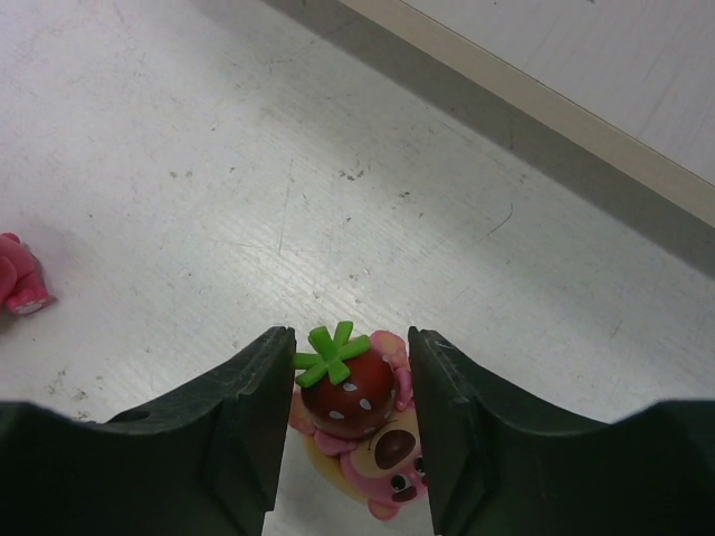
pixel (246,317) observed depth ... 18.5 cm
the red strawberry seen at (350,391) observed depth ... 13.1 cm
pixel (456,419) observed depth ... 8.7 cm
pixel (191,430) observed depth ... 6.1 cm
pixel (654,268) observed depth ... 19.9 cm
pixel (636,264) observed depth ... 19.9 cm
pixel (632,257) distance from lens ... 20.0 cm
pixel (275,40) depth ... 22.2 cm
